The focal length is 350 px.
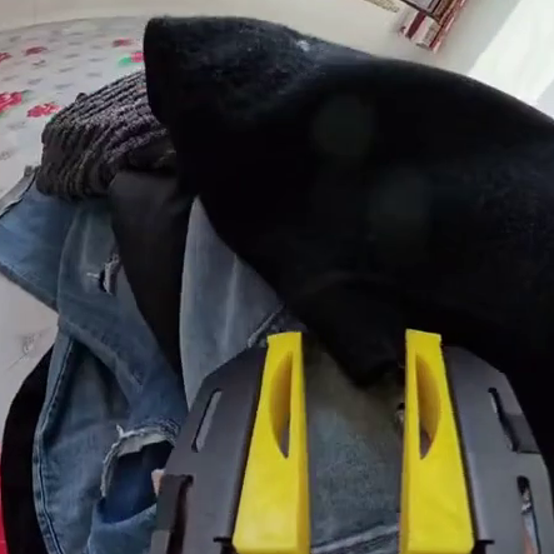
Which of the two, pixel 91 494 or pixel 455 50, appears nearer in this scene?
pixel 91 494

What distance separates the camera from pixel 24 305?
0.449 meters

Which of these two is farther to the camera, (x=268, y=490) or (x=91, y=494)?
(x=91, y=494)

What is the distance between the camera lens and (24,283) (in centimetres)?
46.6

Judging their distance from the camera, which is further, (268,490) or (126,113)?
(126,113)

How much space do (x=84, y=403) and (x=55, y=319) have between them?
147 mm

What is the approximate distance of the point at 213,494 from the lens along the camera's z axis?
0.210ft

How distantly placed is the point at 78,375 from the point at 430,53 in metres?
2.109

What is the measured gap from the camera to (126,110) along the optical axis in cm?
33.6

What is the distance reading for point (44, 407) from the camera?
33.7 cm

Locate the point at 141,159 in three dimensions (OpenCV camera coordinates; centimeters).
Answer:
(-11.3, -9.9, 28.1)

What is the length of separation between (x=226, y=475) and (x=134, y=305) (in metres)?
0.290

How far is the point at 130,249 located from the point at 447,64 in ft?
6.371

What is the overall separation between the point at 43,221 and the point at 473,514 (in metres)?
0.662

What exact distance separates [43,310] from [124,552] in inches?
15.64

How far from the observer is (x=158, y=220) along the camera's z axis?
0.248 metres

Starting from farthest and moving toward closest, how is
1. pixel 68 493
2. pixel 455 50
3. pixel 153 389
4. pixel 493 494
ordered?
pixel 455 50 > pixel 68 493 > pixel 153 389 > pixel 493 494

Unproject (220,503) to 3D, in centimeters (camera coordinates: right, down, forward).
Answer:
(-1.3, 4.5, 6.2)

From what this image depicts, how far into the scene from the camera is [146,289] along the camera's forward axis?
0.236 meters

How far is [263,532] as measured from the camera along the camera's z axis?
5.5 cm

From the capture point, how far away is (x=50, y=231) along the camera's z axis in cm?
52.1

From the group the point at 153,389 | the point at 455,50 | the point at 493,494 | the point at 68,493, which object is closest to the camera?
the point at 493,494

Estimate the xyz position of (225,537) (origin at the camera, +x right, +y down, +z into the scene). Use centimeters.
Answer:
(-1.2, 4.9, 5.5)
